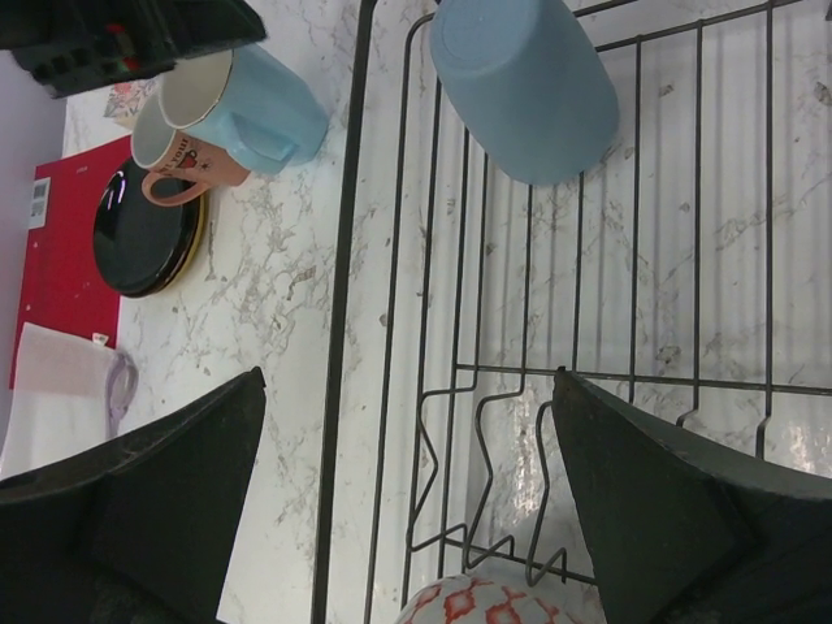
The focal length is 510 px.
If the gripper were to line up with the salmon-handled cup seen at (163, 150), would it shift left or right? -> left
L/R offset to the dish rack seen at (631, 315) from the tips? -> right 12.8 cm
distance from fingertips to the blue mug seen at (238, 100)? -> 28.4 cm
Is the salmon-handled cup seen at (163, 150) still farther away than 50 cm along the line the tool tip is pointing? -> no
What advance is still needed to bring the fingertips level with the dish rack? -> 10.6 cm
